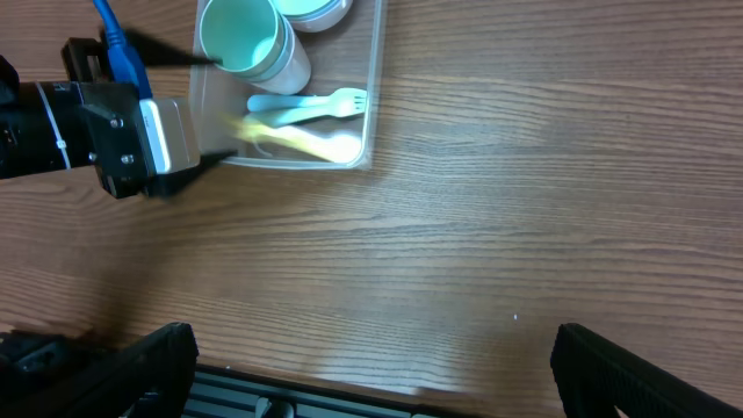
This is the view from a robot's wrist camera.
For alignment with the container @ x=344, y=50, the direction of travel is left.
The separation between the fingertips and the cup @ x=246, y=33 measures 36.7 cm.
